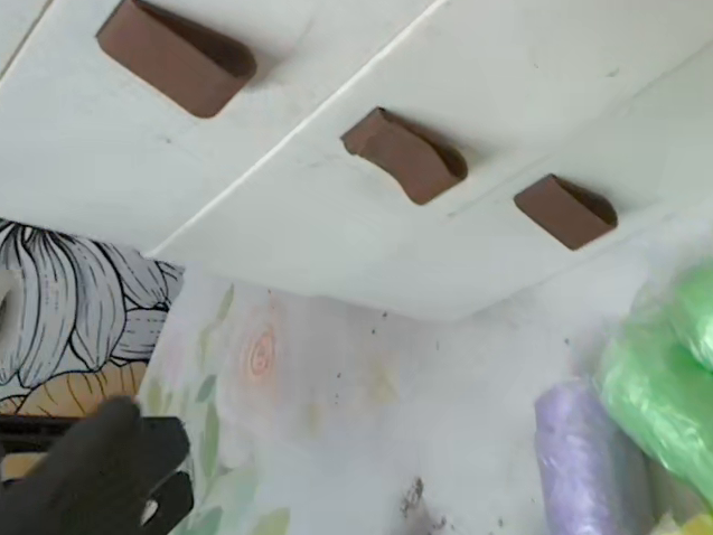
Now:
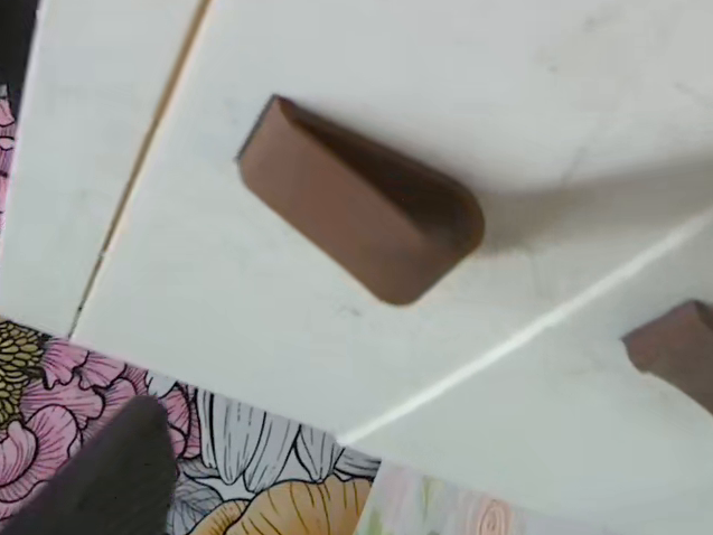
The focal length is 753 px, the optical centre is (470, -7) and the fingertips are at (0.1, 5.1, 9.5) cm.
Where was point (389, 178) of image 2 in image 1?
[200, 40]
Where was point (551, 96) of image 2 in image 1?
out of view
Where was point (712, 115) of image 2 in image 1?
out of view
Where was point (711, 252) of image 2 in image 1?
[385, 77]
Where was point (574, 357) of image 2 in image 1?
[313, 154]
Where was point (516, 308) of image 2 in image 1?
[276, 123]
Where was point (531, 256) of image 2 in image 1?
[283, 87]
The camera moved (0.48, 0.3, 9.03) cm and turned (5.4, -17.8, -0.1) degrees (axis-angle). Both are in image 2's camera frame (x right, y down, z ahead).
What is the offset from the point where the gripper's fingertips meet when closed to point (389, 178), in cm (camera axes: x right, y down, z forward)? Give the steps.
In image 1: (200, 40)
Lens distortion: small, but non-square pixels can throw off triangulation
Depth: about 11.5 cm
Right of the camera: about -1.2 cm
Down from the camera: about 2.6 cm
Offset = (right, down, depth) - fingertips = (-1.2, 2.6, 11.5) - (0.1, 5.1, 9.5) = (-1.3, -2.5, 2.0) cm
Between the fingers? no
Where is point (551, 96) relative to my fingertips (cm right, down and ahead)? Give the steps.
In image 1: out of view, so can't triangulate
Depth: about 9.8 cm
Right of the camera = (x - centre x) * depth / focal length = (551 - 470) * 9.8 / 753 = 1.1 cm
Down from the camera = (y - centre y) * depth / focal length = (96 - (-7)) * 9.8 / 753 = 1.3 cm
Offset = (right, down, depth) - fingertips = (1.1, 1.3, 9.8) - (0.1, 5.1, 9.5) = (1.0, -3.8, 0.3) cm
Between the fingers? no
